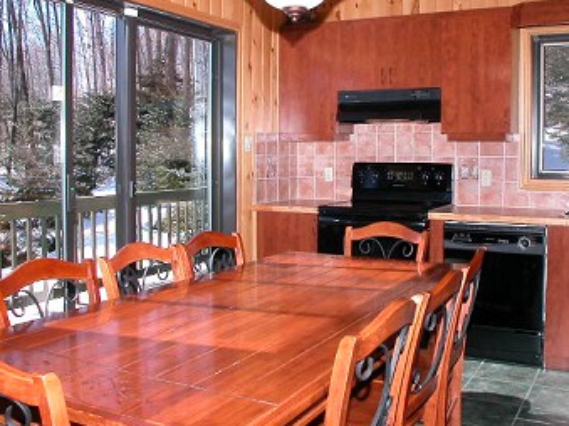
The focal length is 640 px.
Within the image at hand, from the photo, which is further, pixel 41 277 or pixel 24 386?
pixel 41 277

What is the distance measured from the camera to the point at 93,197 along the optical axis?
11.3 ft

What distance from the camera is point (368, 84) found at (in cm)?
442

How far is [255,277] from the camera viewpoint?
2569 mm

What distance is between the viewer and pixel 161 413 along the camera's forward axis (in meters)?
1.28

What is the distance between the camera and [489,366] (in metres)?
3.80

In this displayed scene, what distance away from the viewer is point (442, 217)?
3.91m

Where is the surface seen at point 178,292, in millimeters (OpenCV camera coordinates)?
(-367, 276, 2303)

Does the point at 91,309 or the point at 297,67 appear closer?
the point at 91,309

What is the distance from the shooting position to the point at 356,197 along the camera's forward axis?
4.62m

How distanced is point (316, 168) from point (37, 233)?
224 cm

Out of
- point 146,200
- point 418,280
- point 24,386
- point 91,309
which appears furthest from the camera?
point 146,200

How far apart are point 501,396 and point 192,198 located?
224 centimetres

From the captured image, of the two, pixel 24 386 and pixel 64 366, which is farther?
pixel 64 366

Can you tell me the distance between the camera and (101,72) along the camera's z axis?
3428 mm

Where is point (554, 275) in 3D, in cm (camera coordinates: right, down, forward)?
(155, 36, 364)

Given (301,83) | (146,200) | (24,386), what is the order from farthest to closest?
1. (301,83)
2. (146,200)
3. (24,386)

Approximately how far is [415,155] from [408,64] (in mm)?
656

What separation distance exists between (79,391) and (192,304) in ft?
2.50

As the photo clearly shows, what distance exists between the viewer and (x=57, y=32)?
10.2 ft

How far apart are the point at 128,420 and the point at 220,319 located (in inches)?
28.0

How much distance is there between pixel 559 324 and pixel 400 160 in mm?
1573

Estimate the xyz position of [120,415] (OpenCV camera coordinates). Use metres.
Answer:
(-0.31, 0.38, 1.27)
